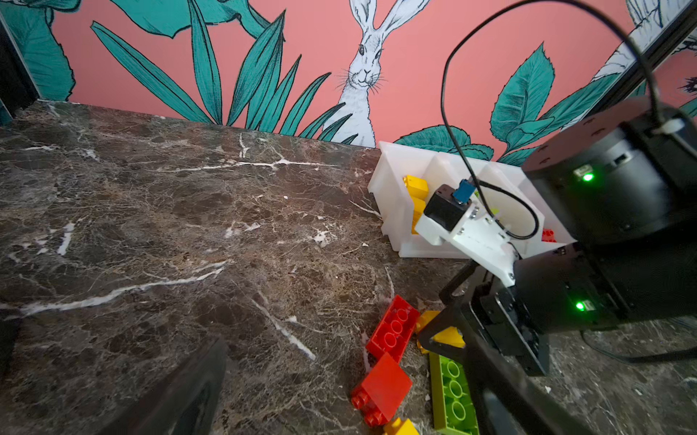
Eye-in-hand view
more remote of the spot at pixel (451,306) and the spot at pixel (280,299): the spot at pixel (280,299)
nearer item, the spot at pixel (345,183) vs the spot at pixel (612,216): the spot at pixel (612,216)
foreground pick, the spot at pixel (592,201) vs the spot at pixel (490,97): the spot at pixel (592,201)
